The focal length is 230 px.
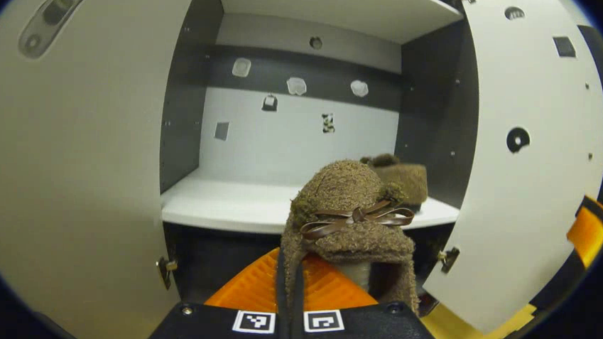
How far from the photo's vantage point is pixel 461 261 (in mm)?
288

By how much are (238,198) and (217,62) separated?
0.353 metres

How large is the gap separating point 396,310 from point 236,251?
1.639ft

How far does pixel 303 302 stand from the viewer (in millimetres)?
85

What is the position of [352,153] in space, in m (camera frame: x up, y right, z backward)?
(0.043, 0.129, -0.559)

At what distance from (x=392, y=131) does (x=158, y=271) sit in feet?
1.958

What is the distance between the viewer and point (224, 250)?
492 millimetres

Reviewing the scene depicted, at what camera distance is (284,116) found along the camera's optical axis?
0.503 m

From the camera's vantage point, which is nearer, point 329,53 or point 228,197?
point 228,197

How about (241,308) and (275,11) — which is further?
(275,11)

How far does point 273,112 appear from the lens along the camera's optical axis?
1.628ft

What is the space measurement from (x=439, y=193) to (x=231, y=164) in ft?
1.523

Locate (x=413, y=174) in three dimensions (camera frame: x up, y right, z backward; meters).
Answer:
(-0.011, 0.167, -0.310)

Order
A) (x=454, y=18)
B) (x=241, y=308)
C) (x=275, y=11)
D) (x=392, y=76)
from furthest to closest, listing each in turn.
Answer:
(x=392, y=76)
(x=275, y=11)
(x=454, y=18)
(x=241, y=308)

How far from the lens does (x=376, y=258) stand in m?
0.119

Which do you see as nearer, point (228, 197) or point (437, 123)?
point (228, 197)

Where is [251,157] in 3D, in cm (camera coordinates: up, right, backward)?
(3.1, -11.8, -52.1)

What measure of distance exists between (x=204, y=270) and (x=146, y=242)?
0.859 feet

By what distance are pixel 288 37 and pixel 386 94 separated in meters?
0.295

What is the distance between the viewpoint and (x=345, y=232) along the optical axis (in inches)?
5.05

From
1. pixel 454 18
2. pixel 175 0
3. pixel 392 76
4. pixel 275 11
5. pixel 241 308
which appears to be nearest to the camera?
pixel 241 308

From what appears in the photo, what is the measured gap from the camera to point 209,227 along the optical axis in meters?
0.251

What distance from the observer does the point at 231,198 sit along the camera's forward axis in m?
0.337
